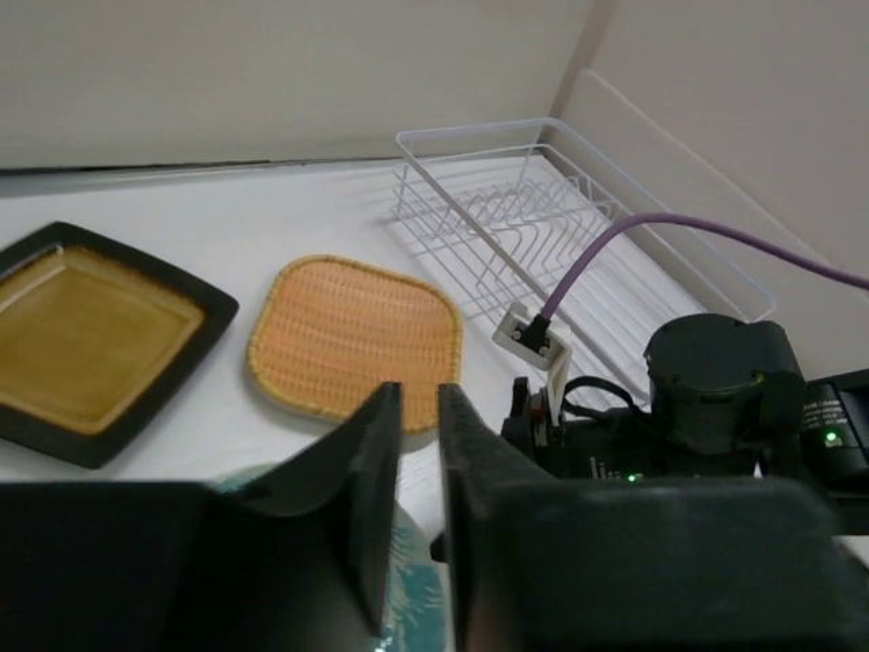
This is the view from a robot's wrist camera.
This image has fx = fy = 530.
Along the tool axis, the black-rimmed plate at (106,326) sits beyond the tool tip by 0.205 m.
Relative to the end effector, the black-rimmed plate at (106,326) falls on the left.
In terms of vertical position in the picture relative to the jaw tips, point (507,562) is further down.
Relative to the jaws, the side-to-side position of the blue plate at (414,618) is 0.011 m left.
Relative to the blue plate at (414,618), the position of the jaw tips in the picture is higher.
